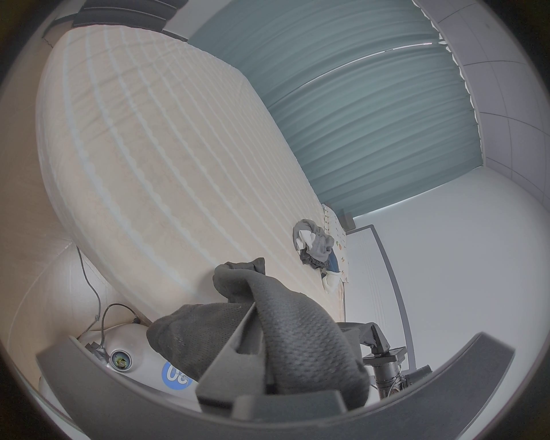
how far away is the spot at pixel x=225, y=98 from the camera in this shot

57.8 cm or so.

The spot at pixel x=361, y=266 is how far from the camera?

118.6 cm or so.

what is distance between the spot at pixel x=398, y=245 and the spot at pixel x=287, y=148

Somewhere around 133.6 cm.

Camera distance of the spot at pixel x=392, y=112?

Estimated at 108.4 cm.

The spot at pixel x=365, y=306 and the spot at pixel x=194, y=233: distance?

118.2 cm or so.

